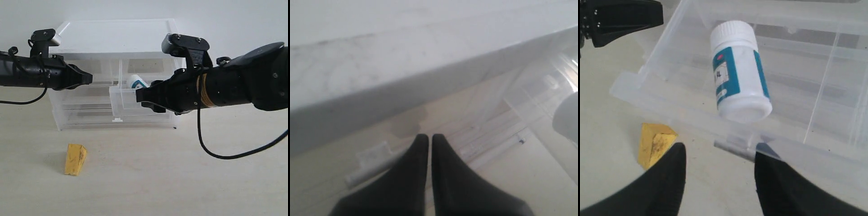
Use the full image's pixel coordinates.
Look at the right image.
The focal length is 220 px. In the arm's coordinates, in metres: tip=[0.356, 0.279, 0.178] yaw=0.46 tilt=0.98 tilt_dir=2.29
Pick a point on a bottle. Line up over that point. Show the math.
Bottle: pixel (737, 72)
Where the gripper would land: (774, 205)
Offset right in the picture ≈ 0.017 m, after correcting for the viewing angle (in raw pixels, the point is left of the landing spot)
Offset up in the picture ≈ 0.033 m
Picture right, in the arm's axes = (cos(yaw), sin(yaw)) = (cos(0.46), sin(0.46)) = (0.896, 0.444)
Picture up, in the arm's axes = (-sin(yaw), cos(yaw)) = (-0.444, 0.896)
Move = offset right × picture right + offset up × picture up = 0.017 × (0.896, 0.444) + 0.033 × (-0.444, 0.896) = (0.001, 0.037) m
New position = tip + move = (0.356, 0.279) + (0.001, 0.037) = (0.357, 0.316) m
Length of the move = √(0.001² + 0.037²) = 0.037 m
Lined up already (within 0.02 m)? 0.037 ≥ 0.02, so no
